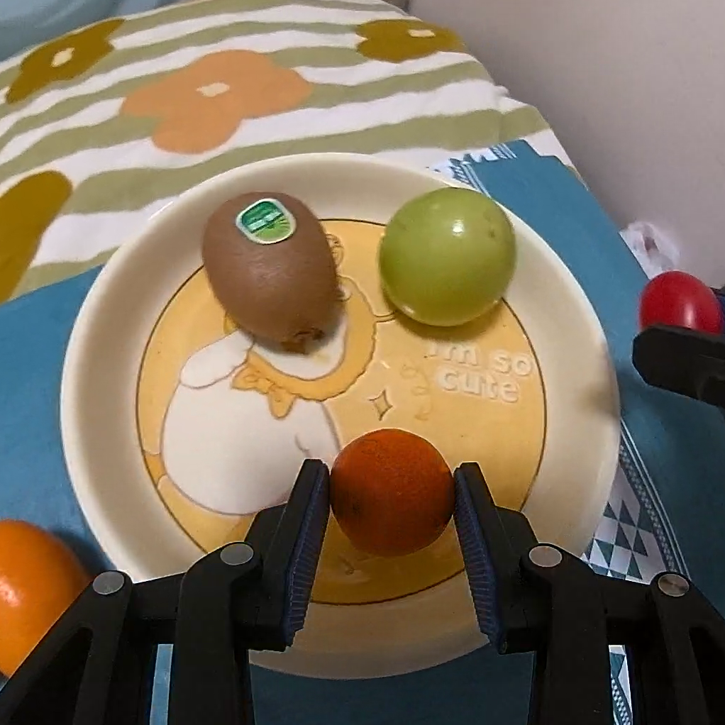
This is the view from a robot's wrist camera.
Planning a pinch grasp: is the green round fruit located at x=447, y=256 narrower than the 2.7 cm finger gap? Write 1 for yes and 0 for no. 0
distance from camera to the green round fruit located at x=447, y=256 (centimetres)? approx. 14.6 cm
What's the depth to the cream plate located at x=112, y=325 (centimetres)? approx. 13.8 cm
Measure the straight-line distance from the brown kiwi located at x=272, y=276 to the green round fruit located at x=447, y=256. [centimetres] approx. 6.0 cm
